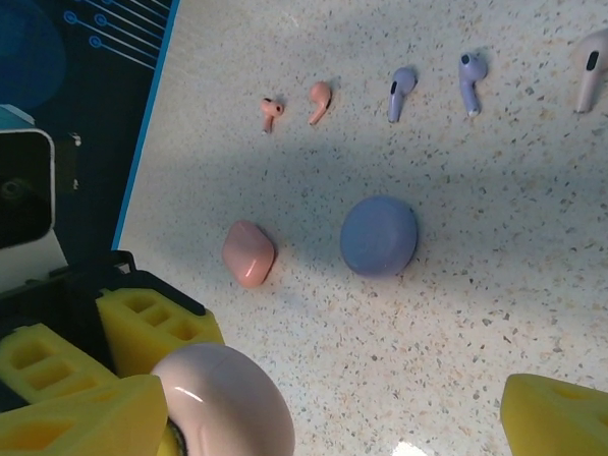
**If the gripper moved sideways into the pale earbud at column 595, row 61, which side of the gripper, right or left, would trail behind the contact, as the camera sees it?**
Left

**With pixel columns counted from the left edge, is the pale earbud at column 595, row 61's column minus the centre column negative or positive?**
Positive

